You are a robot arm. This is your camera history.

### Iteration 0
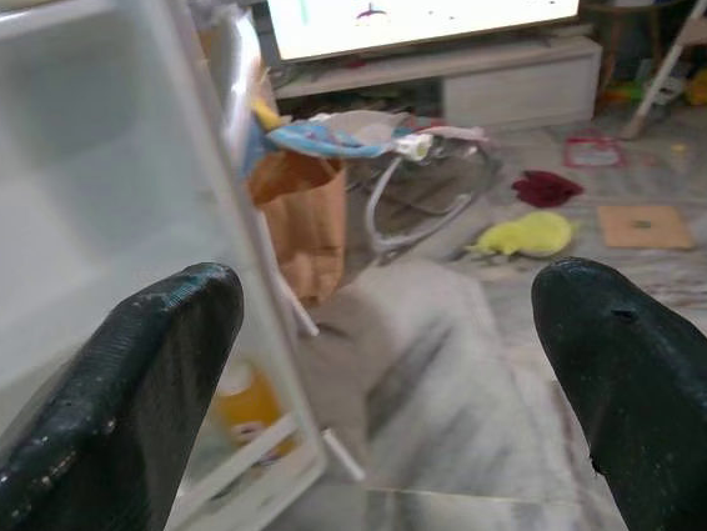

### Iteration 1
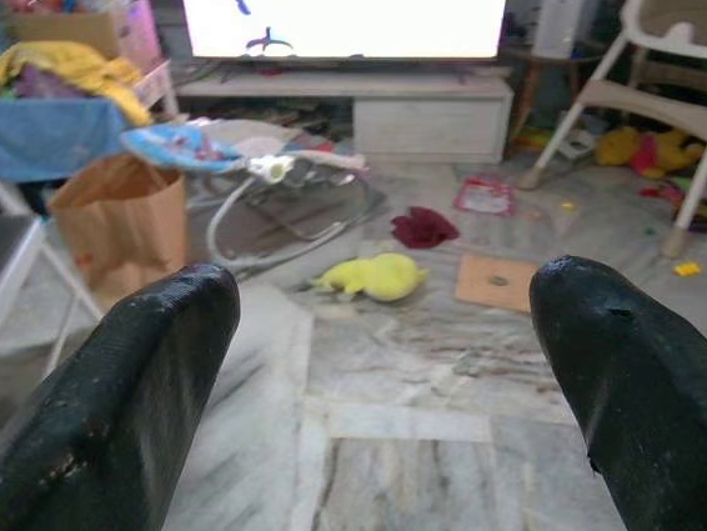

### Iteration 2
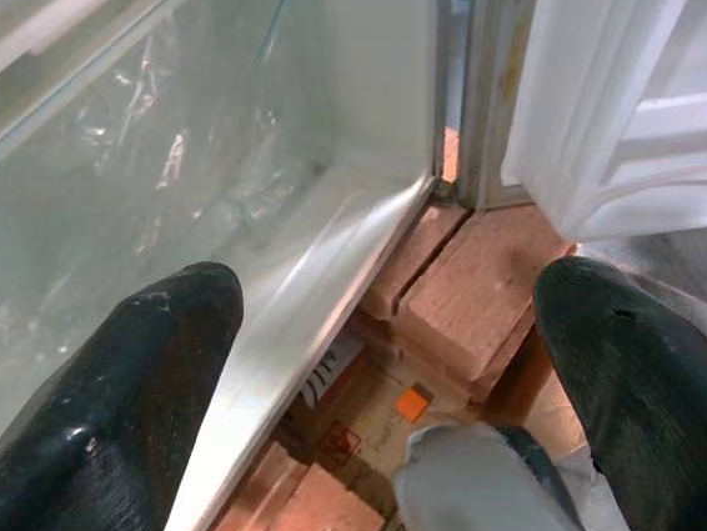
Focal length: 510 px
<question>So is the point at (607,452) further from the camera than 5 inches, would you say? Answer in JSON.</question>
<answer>{"estimate": false}</answer>
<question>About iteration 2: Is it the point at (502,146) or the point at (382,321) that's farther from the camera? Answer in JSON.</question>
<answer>{"estimate": "point at (382,321)"}</answer>
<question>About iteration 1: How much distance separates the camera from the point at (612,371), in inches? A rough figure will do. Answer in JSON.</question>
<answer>{"estimate_in": 3}</answer>
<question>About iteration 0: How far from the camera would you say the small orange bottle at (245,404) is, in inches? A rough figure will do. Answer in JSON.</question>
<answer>{"estimate_in": 22}</answer>
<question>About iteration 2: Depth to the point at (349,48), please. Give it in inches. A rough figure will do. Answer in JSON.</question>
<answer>{"estimate_in": 15}</answer>
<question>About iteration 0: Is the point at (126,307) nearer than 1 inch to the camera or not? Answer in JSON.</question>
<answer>{"estimate": false}</answer>
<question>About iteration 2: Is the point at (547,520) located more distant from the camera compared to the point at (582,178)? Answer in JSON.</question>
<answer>{"estimate": false}</answer>
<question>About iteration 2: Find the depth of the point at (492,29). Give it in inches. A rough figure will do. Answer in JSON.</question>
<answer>{"estimate_in": 12}</answer>
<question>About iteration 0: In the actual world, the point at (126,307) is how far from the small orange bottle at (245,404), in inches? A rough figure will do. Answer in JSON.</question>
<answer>{"estimate_in": 20}</answer>
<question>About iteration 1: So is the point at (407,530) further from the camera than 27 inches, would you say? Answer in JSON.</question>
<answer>{"estimate": true}</answer>
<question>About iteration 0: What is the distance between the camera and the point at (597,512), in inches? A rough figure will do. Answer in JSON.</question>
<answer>{"estimate_in": 33}</answer>
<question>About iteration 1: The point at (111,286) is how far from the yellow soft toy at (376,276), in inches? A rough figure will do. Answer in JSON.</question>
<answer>{"estimate_in": 25}</answer>
